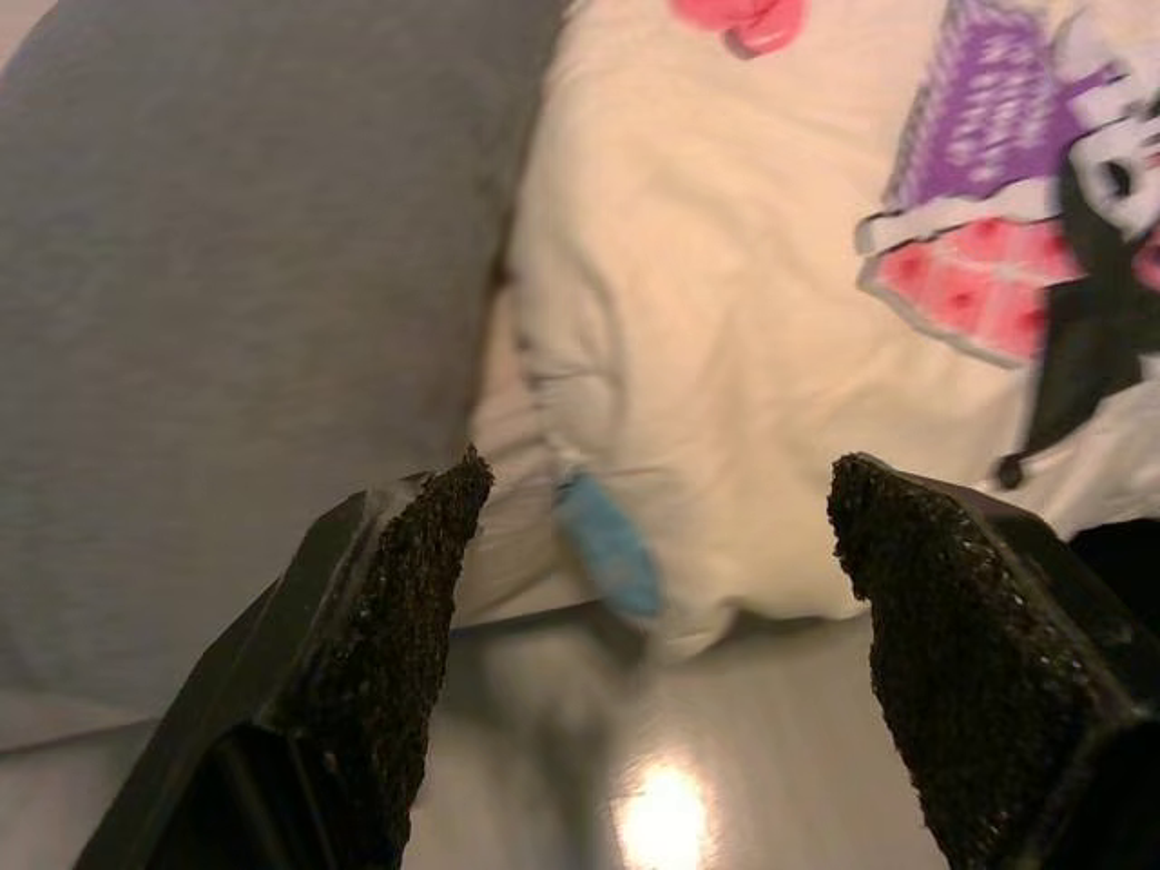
[INFO] the small blue tag length estimate (inches): 3
[INFO] the small blue tag camera range (inches): 13
